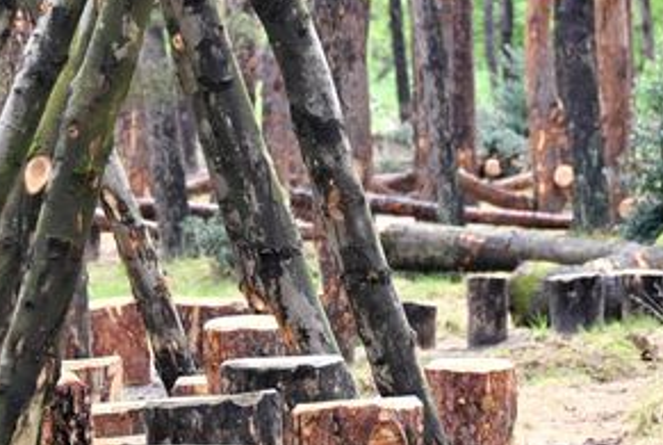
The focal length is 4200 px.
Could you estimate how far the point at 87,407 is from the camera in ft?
44.5

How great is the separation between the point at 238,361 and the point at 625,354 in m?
9.89

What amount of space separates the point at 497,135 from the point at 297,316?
36.0m

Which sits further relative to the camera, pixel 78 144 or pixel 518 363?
pixel 518 363

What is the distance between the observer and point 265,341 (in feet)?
50.4

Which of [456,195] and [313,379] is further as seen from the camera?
[456,195]

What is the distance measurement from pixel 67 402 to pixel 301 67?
4.37 feet

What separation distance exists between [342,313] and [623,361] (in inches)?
67.9

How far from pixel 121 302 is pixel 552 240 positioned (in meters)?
7.14

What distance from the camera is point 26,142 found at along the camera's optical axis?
13.7 m

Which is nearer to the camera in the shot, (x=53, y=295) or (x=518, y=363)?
(x=53, y=295)

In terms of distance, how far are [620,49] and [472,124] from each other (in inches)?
159

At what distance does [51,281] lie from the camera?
12465 millimetres

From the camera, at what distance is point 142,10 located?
12.6 m

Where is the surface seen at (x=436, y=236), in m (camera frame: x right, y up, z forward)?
(0.76, -0.10, 30.44)

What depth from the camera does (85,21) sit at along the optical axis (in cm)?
1463

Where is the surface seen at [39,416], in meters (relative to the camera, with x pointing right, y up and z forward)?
(-0.89, -0.59, 12.82)

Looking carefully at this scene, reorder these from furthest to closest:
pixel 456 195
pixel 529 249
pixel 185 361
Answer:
1. pixel 456 195
2. pixel 529 249
3. pixel 185 361

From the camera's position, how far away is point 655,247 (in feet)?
91.2

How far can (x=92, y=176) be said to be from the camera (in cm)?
1252

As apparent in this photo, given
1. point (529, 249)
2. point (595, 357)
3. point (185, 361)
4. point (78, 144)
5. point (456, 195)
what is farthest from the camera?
point (456, 195)

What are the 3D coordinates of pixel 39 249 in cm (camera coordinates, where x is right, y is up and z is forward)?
(-87, -8, 1251)

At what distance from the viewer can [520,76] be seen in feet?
175
